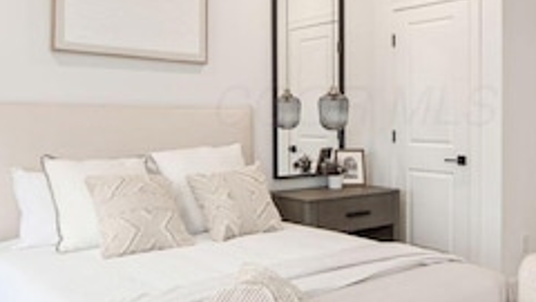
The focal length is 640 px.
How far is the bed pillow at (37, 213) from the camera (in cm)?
288.1
